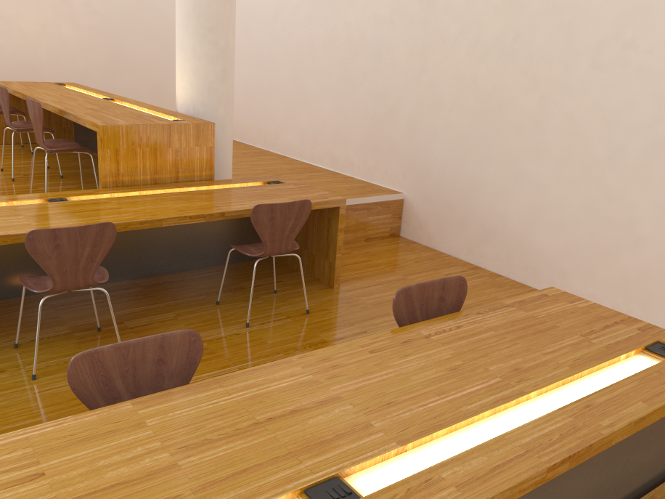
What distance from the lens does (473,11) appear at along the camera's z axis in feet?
15.2

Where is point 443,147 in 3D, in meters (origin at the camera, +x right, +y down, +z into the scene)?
(0.86, -0.80, 5.02)

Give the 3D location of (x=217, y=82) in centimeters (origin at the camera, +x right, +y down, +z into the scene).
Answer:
(-83, -120, 461)

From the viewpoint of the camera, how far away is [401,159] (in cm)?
542

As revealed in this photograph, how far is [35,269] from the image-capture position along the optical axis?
12.3 feet

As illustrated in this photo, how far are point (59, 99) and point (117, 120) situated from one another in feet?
4.15

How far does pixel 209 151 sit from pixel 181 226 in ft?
1.74

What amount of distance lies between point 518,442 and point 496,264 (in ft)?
10.7

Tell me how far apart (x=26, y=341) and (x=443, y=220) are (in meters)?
3.16

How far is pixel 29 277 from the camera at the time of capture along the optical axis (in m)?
3.02

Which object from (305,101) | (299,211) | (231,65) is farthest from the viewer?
(305,101)

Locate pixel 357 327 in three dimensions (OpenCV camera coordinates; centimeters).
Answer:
(14, 44, 366)

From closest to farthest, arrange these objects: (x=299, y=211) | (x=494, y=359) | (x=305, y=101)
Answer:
(x=494, y=359), (x=299, y=211), (x=305, y=101)

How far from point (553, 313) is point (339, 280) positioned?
1.94 metres

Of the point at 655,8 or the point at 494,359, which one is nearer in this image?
the point at 494,359

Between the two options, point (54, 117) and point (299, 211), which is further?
point (54, 117)

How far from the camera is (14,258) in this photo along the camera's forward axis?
3.65 meters

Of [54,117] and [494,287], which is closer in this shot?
[494,287]

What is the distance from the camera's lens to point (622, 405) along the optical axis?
1.83m

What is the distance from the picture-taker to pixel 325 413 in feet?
5.49

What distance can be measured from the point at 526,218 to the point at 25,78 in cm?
537

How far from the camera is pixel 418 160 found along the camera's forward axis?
5.26 metres

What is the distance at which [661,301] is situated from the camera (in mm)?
3818
